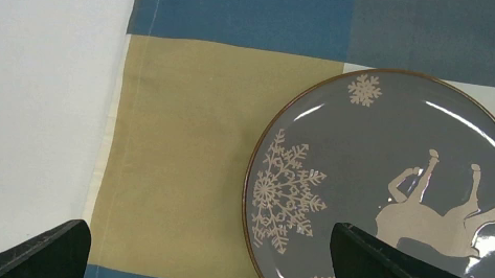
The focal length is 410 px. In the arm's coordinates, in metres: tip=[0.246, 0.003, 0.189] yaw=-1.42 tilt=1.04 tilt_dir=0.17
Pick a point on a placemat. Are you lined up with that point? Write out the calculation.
Placemat: pixel (234, 30)
Going straight down, the gripper lands at: (226, 239)
Gap right in the picture ~ 0.007 m
Gap up in the picture ~ 0.171 m
Picture right, in the arm's axes = (cos(yaw), sin(yaw)) = (cos(-1.42), sin(-1.42)) = (0.150, -0.989)
Picture up, in the arm's axes = (-sin(yaw), cos(yaw)) = (0.989, 0.150)
Move = gap right * picture right + gap up * picture up = 0.007 * (0.150, -0.989) + 0.171 * (0.989, 0.150) = (0.170, 0.019) m
New position = tip + move = (0.246, 0.003) + (0.170, 0.019) = (0.416, 0.022) m
Distance to move = sqrt(0.170**2 + 0.019**2) = 0.171 m
Lined up (within 0.02 m)? 0.171 >= 0.02, so no
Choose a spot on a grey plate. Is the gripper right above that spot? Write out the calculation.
Grey plate: pixel (390, 153)
Going straight down, the gripper lands at: (226, 239)
Gap right in the picture ~ 0.127 m
Gap up in the picture ~ 0.067 m
Picture right, in the arm's axes = (cos(yaw), sin(yaw)) = (cos(-1.42), sin(-1.42)) = (0.150, -0.989)
Picture up, in the arm's axes = (-sin(yaw), cos(yaw)) = (0.989, 0.150)
Move = gap right * picture right + gap up * picture up = 0.127 * (0.150, -0.989) + 0.067 * (0.989, 0.150) = (0.085, -0.116) m
New position = tip + move = (0.246, 0.003) + (0.085, -0.116) = (0.331, -0.113) m
Distance to move = sqrt(0.085**2 + (-0.116)**2) = 0.144 m
Lined up (within 0.02 m)? 0.144 >= 0.02, so no
